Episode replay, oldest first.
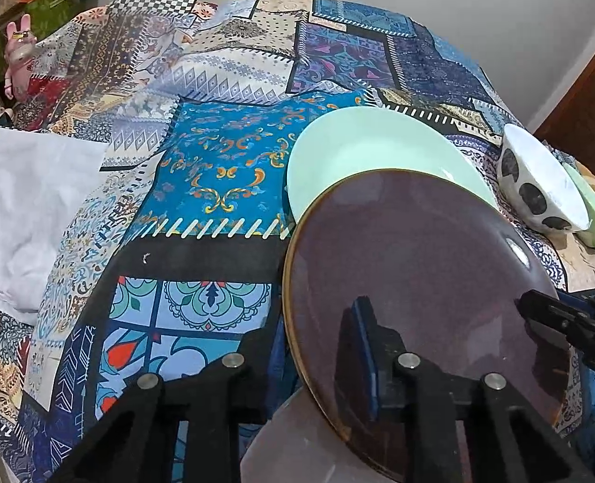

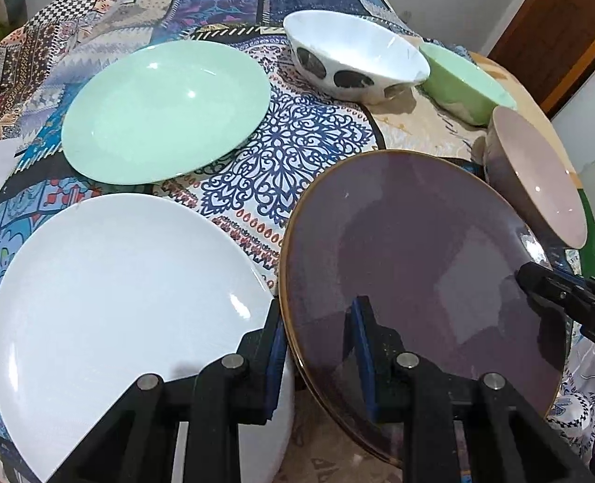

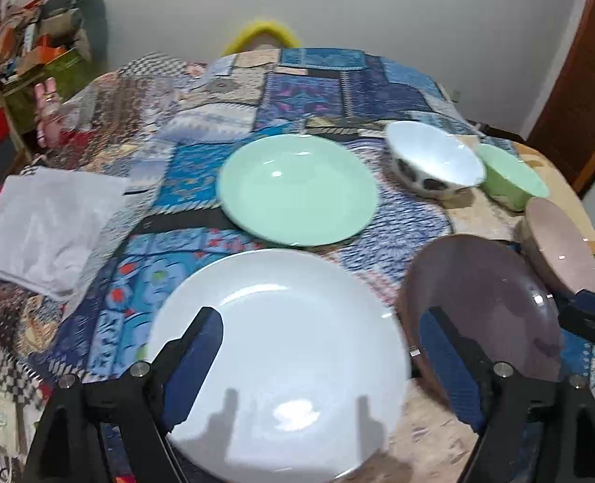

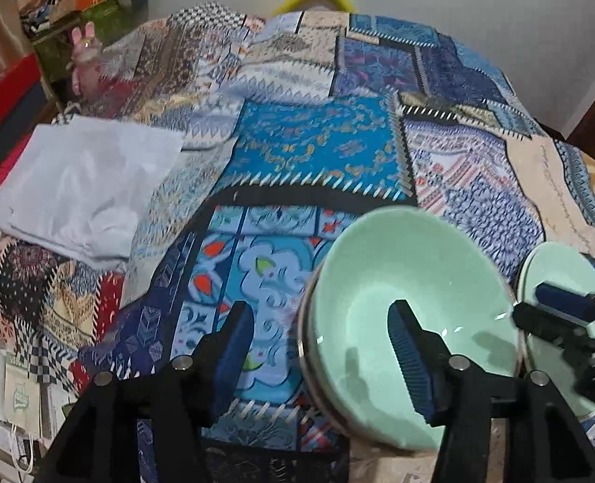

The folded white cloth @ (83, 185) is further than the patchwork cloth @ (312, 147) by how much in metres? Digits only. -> 0.115
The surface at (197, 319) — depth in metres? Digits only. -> 0.197
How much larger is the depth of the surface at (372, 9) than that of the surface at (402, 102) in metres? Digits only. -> 0.703
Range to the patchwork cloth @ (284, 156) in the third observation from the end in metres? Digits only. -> 0.182
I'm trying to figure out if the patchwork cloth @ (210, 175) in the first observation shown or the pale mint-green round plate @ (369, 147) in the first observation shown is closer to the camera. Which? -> patchwork cloth
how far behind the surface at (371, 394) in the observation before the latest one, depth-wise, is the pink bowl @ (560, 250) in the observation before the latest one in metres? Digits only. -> 0.095
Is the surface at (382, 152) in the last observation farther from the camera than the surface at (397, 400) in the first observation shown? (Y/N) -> Y.
